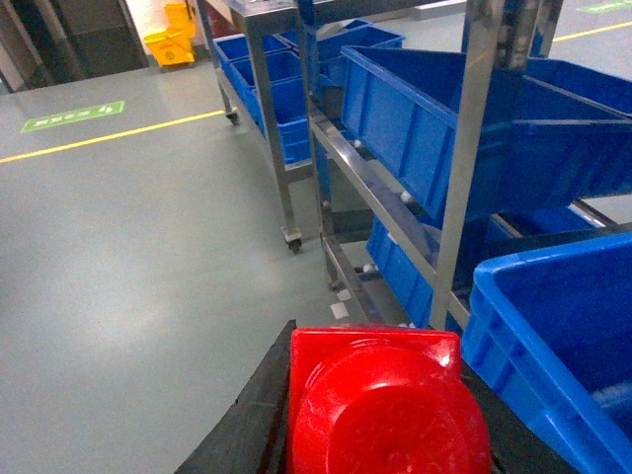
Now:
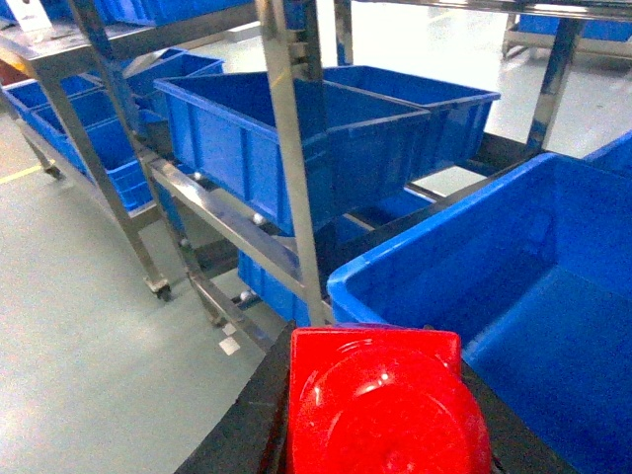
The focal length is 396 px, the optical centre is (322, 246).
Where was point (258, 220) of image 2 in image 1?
[405, 198]
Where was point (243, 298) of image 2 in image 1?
[365, 270]
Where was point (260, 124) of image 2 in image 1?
[435, 103]
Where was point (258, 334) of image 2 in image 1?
[370, 307]
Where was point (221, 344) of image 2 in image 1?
[332, 306]
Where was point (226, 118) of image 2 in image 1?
[403, 92]
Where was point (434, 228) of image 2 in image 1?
[609, 249]
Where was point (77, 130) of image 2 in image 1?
[264, 84]
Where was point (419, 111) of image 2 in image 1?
[619, 119]
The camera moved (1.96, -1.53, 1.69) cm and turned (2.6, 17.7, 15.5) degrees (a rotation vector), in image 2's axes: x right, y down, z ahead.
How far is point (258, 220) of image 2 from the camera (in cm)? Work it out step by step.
Match in image 1: (405, 198)
Lens distortion: small
With the camera's turn undone = (405, 198) rotated by (-2.6, -17.7, -15.5) degrees = (270, 213)
Disparity in x = 270 - 258 = 12 px
Pixels from centre = 270 - 322 = -52 px
Depth = (focal length * move right - pixels from centre * move ahead) / disparity = (396 * 1.96 - (-52) * 1.69) / 12 = (776.16 - (-87.88)) / 12 = 864.04 / 12 = 72.0 cm
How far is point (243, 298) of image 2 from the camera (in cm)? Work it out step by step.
Match in image 1: (365, 270)
Lens distortion: small
With the camera's turn undone = (365, 270) rotated by (-2.6, -17.7, -15.5) degrees = (250, 293)
Disparity in x = 250 - 243 = 7 px, too small to triangulate
Depth ≈ 114.6 cm
